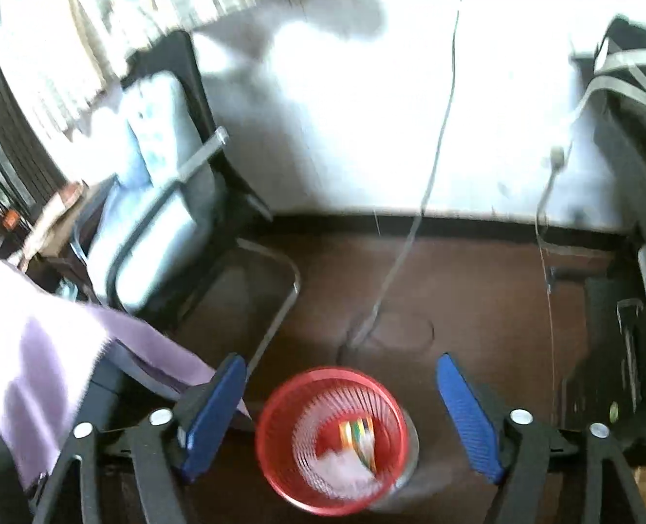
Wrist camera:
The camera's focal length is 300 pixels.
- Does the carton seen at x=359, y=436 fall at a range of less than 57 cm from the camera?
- Yep.
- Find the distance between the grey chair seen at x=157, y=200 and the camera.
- 48.9 cm.
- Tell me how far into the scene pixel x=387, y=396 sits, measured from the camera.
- 35.5 cm.
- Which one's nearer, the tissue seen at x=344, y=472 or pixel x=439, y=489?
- The tissue seen at x=344, y=472.
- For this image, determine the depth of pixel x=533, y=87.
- 49.0 cm.
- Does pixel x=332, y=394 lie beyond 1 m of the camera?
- Nope.
